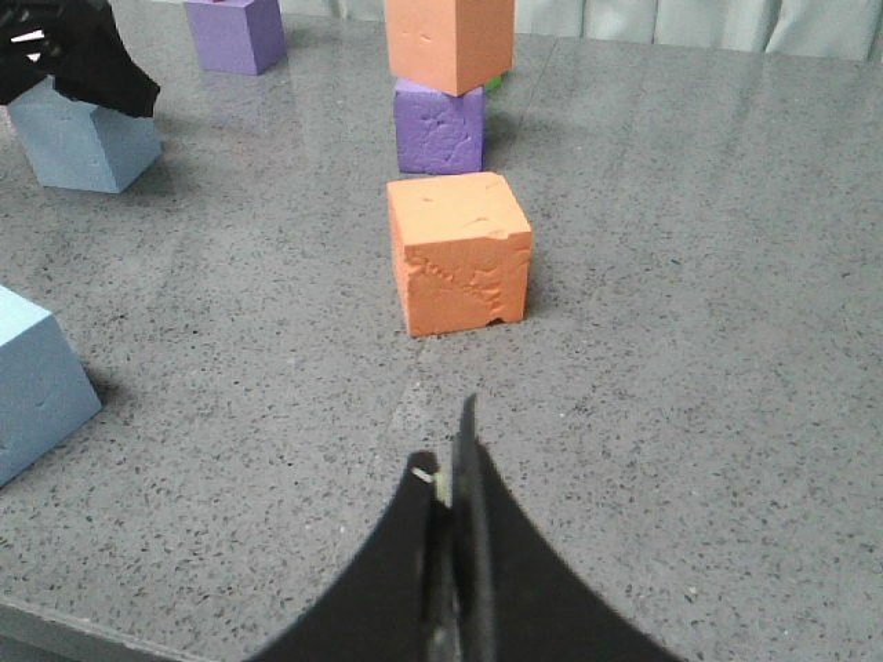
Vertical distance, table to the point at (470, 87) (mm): 63
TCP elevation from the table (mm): 144
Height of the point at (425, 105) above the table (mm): 51
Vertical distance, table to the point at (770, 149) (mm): 0
